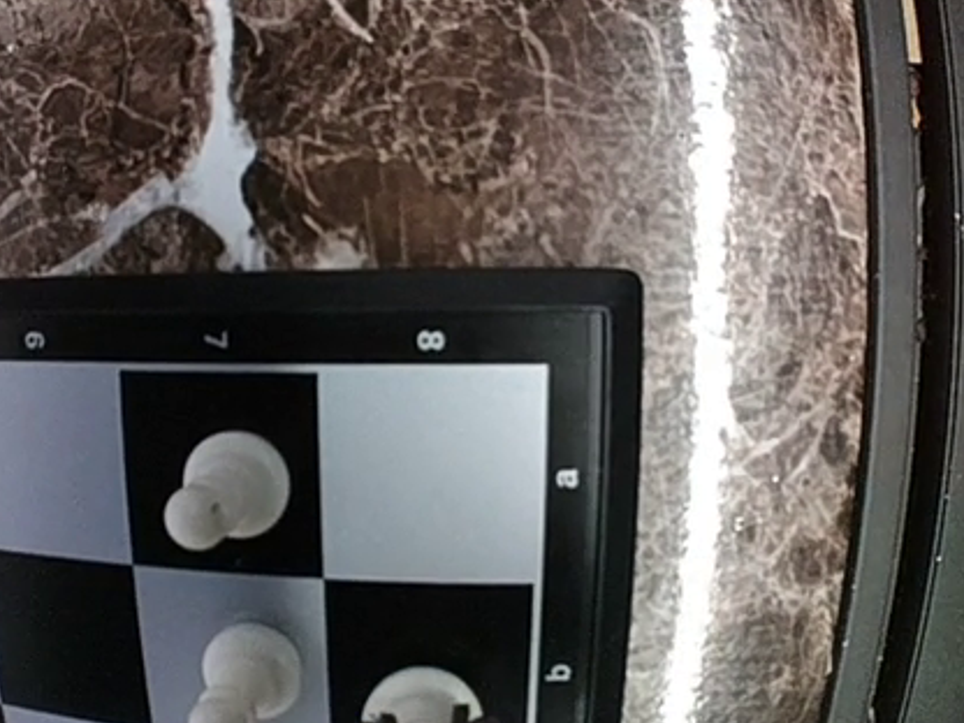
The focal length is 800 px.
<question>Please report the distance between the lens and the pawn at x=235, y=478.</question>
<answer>0.107m</answer>
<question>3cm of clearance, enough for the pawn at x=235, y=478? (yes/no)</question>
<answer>yes</answer>
